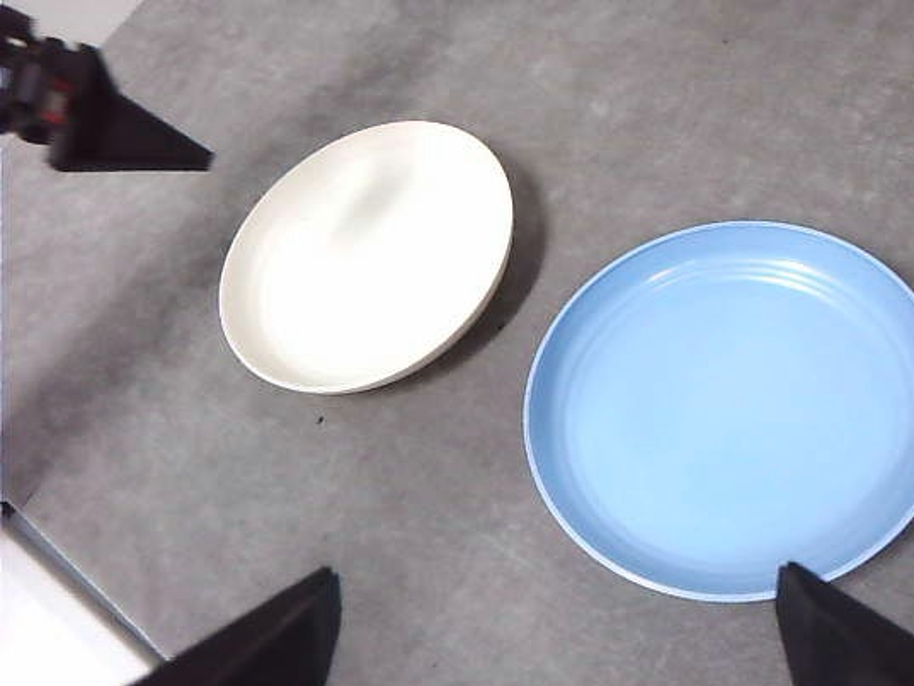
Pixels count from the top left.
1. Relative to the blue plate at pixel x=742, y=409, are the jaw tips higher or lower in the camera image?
In the camera image, the jaw tips appear lower than the blue plate at pixel x=742, y=409.
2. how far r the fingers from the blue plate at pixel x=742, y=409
Estimated at 27.6 cm.
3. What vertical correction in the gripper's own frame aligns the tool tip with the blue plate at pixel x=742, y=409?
Shift 6.8 cm down.
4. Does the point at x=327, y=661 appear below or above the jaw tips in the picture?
In the picture, the point at x=327, y=661 is below the jaw tips.
